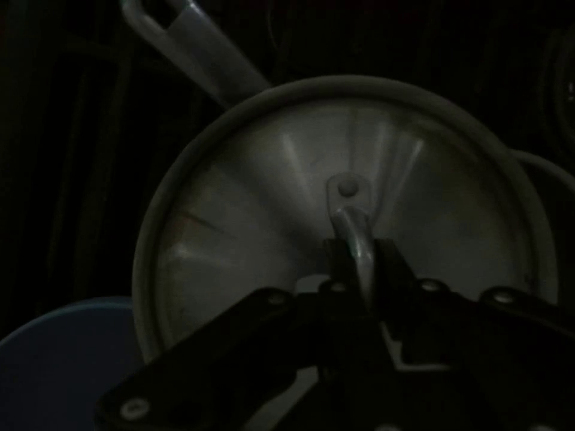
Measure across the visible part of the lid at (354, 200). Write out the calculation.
Physical size ≈ 16.8 cm
Opposite edges: (142, 230), (525, 177)
Size in the image = √((525 − 142)² + (230 − 177)²) = 387 px
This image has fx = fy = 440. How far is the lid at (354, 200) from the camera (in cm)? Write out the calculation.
Distance = focal length × physical size ÷ size in the image = 440 × 16.8 ÷ 387 = 19.1 cm
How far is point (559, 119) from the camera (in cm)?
32.2
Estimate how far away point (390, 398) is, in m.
0.076
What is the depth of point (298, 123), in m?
0.196
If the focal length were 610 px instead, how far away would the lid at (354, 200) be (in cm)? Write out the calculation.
Distance = focal length × physical size ÷ size in the image = 610 × 16.8 ÷ 387 = 26.5 cm
